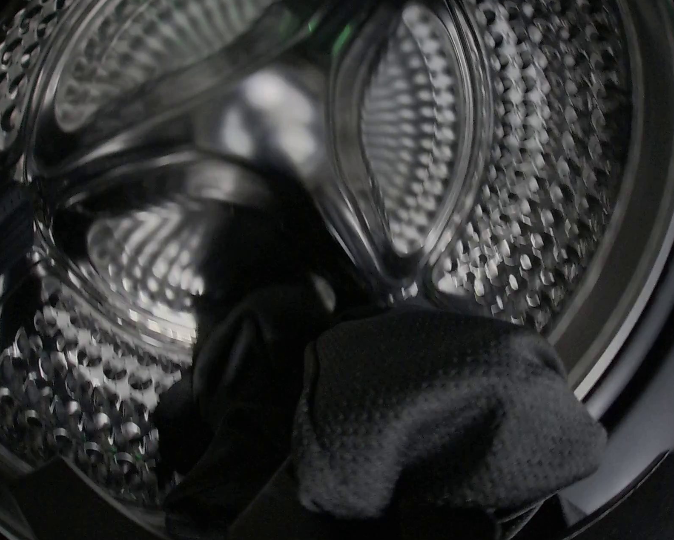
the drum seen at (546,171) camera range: 15.9 cm
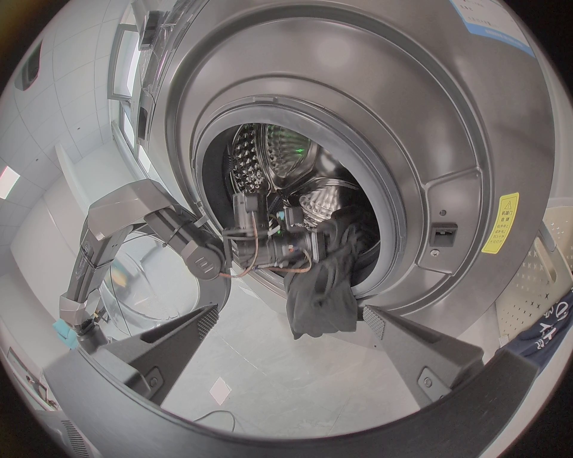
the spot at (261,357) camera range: 47.7 cm
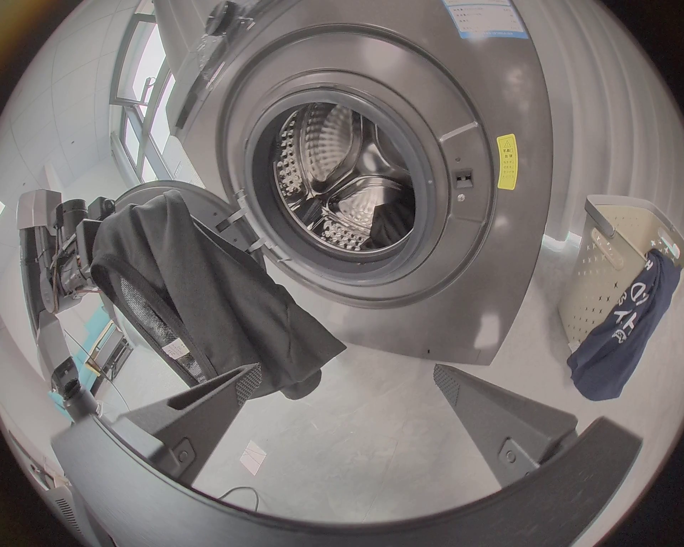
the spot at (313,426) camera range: 42.7 cm
